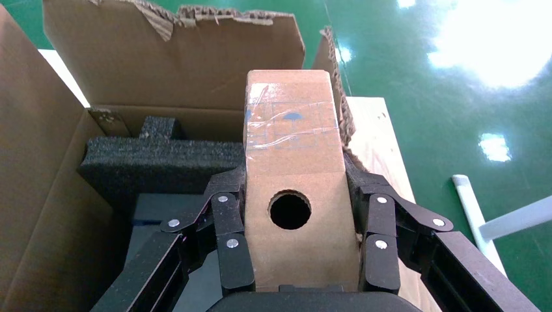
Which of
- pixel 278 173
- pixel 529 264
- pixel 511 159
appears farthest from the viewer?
pixel 511 159

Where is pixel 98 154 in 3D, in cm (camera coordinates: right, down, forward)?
(-21.9, -0.6, 34.4)

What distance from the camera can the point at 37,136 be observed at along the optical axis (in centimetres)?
28.5

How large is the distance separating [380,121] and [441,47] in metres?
0.864

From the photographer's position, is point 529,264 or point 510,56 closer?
point 529,264

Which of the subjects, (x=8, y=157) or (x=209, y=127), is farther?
(x=209, y=127)

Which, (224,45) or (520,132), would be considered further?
(520,132)

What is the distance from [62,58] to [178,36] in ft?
0.452

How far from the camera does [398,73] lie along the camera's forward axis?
167.8cm

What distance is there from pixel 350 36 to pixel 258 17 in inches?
66.55

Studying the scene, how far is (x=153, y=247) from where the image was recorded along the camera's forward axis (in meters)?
0.091

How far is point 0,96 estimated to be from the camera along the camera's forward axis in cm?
24.4

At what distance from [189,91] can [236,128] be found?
97mm

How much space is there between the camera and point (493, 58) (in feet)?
6.094

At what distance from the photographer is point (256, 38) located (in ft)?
0.946

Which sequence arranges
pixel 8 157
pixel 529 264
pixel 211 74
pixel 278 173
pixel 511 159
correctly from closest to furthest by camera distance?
pixel 278 173 → pixel 8 157 → pixel 211 74 → pixel 529 264 → pixel 511 159

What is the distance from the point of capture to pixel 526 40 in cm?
197.9

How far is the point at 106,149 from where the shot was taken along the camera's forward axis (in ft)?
1.149

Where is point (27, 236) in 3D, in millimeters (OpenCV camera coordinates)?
(-241, 75, 271)

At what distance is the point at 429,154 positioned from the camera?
1.443m

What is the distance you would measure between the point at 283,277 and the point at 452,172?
1.559 meters

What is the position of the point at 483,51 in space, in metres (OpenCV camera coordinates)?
(1.375, -0.722, 1.875)

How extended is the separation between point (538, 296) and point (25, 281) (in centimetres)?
157.7
